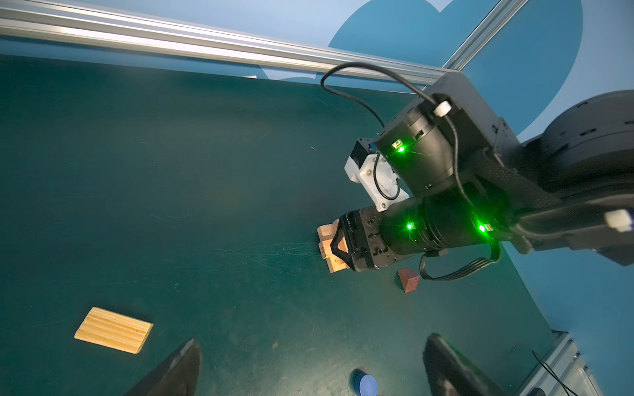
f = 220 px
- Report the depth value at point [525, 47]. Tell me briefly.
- Point [525, 47] is at a depth of 52.3 cm.
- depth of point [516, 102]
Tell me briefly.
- The depth of point [516, 102] is 55.4 cm.
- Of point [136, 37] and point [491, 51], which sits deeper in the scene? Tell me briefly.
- Between point [136, 37] and point [491, 51], the object deeper in the scene is point [491, 51].
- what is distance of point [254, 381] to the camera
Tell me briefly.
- Seen from the camera, point [254, 381] lies at a depth of 27.6 cm.
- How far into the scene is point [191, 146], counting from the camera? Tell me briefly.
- Point [191, 146] is at a depth of 35.1 cm.
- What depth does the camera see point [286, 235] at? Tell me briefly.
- From where the picture was taken, point [286, 235] is about 36.0 cm away.
